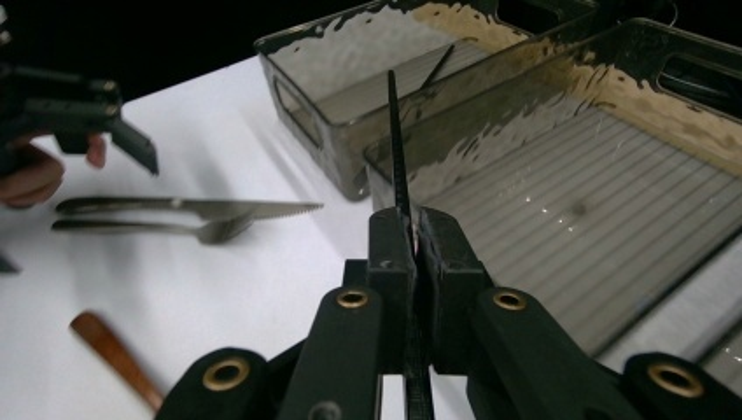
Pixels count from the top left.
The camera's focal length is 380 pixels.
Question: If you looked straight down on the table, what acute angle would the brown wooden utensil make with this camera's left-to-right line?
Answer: 34°

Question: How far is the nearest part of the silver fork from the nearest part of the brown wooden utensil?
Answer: 70 millimeters

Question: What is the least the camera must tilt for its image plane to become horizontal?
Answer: 41°

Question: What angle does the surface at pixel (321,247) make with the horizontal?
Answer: 0°

